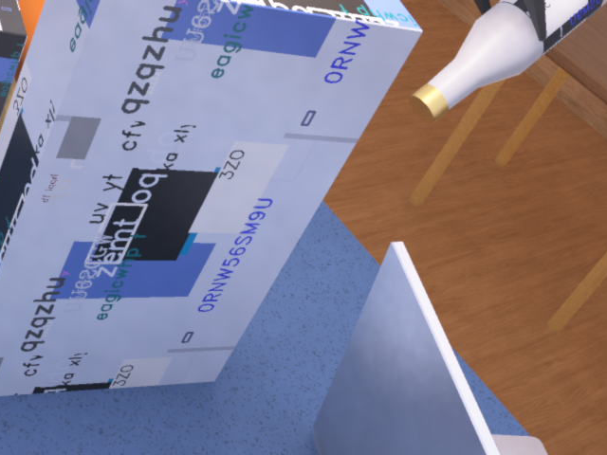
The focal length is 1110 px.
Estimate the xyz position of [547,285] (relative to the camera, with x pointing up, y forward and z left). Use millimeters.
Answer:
(-121, 2299, -504)

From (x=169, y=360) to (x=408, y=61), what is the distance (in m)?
2.12

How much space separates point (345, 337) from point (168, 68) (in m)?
0.39

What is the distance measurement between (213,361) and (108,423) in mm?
90

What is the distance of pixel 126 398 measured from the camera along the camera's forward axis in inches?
29.77

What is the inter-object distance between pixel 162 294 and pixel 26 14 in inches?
9.25

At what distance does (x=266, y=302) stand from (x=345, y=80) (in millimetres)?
308

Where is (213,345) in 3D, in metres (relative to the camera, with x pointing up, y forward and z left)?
(-0.082, 0.768, 0.062)

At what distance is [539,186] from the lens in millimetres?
2599

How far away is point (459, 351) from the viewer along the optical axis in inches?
79.12

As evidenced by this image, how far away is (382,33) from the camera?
0.61 metres

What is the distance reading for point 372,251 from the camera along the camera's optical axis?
2118mm

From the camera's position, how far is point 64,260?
0.64 metres

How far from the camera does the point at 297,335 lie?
2.887 ft

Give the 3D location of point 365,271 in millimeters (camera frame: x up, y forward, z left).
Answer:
(-39, 981, -55)

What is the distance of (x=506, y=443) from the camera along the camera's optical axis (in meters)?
0.88

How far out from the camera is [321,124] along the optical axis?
0.65 meters
